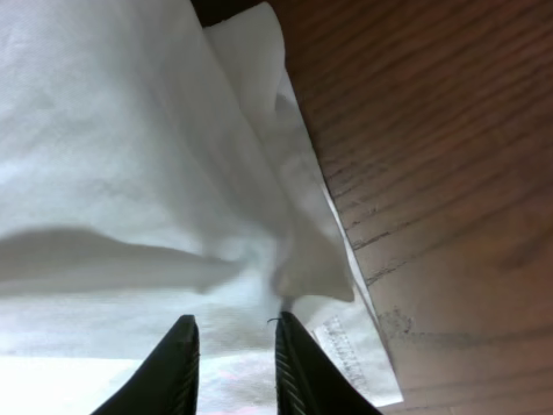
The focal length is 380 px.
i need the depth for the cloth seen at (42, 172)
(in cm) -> Roughly 12.7 cm.
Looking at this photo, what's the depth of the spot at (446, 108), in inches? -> The depth is 5.0 in.
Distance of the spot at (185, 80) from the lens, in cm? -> Roughly 11.7 cm from the viewpoint.
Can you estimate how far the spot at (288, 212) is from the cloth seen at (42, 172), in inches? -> That's roughly 3.5 in.
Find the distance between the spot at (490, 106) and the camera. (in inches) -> It's about 5.0 in away.
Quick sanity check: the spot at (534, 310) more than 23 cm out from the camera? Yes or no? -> no
